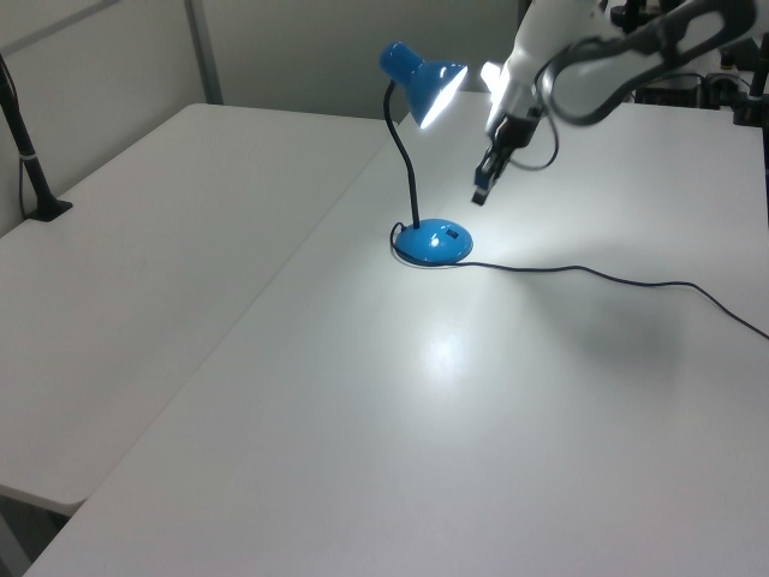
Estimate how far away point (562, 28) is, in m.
0.97
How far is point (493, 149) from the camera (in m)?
1.10
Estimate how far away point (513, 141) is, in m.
1.09
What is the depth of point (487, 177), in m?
1.10
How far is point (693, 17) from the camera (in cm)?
83.5
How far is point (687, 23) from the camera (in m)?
0.84
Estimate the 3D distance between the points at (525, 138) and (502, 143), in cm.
3.4
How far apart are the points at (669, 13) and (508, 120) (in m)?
0.29
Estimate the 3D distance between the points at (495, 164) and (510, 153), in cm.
4.7
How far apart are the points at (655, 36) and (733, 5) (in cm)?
8.5
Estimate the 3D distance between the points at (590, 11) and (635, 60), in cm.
13.1
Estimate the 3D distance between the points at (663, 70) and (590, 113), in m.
0.10
